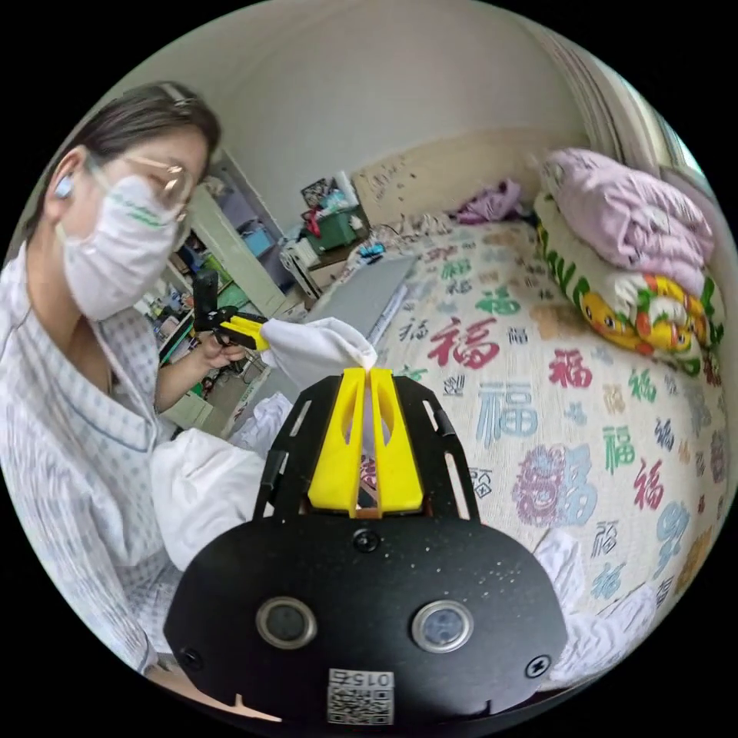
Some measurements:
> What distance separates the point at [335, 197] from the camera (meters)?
approx. 1.400 m
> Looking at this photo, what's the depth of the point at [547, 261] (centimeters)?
approx. 60.2 cm
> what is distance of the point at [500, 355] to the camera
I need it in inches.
approx. 19.5 in
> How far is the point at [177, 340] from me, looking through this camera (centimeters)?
approx. 164.1 cm
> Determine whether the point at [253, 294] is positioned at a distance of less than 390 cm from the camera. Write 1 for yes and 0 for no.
1
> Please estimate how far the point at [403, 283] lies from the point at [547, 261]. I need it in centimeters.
approx. 63.2 cm
